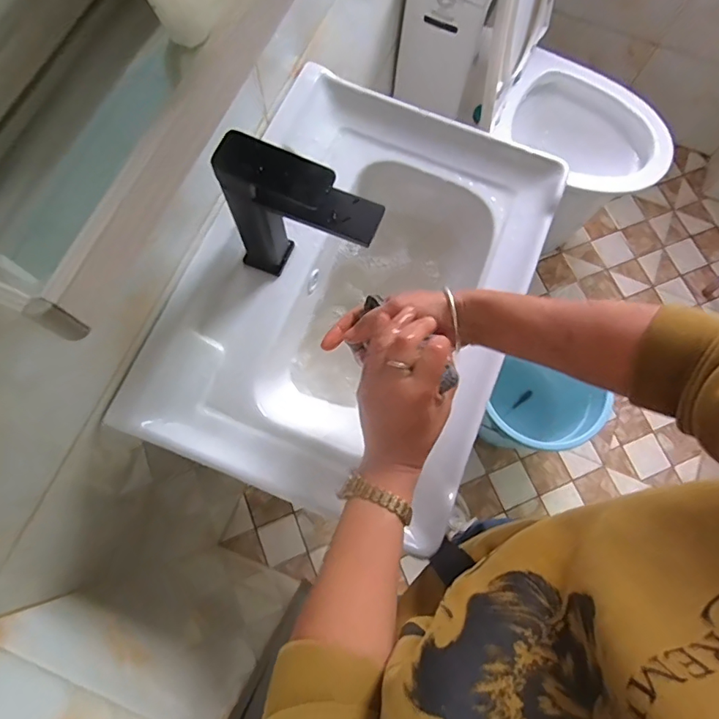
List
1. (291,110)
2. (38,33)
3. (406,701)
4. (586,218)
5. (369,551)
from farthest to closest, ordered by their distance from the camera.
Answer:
(586,218) → (291,110) → (369,551) → (38,33) → (406,701)

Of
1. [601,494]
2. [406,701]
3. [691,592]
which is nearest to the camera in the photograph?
[691,592]

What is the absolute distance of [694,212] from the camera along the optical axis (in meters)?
1.561

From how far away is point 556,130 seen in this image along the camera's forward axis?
1352mm

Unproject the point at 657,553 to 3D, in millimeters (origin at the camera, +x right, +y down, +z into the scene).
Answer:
(138, 90, 227)

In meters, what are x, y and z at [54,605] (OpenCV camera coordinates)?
(-0.326, 0.263, 0.523)

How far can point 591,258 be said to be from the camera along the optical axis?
61.49 inches

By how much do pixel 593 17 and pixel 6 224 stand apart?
5.647 ft

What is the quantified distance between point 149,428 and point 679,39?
1.733 metres

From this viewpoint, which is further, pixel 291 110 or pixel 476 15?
pixel 476 15

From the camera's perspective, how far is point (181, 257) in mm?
536

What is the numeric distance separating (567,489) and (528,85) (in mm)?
1088

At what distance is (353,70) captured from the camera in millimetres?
788

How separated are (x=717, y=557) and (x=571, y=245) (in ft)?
4.970

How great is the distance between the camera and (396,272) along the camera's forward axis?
646mm

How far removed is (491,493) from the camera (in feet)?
4.296

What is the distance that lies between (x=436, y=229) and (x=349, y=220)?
25.8 cm

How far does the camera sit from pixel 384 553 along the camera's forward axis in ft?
1.220

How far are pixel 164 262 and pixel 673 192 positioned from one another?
5.561ft

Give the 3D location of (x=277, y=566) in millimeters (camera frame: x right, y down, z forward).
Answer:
(-209, 526, 1244)

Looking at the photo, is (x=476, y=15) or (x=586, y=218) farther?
(x=586, y=218)

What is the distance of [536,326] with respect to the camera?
40.9 centimetres

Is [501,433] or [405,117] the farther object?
[501,433]
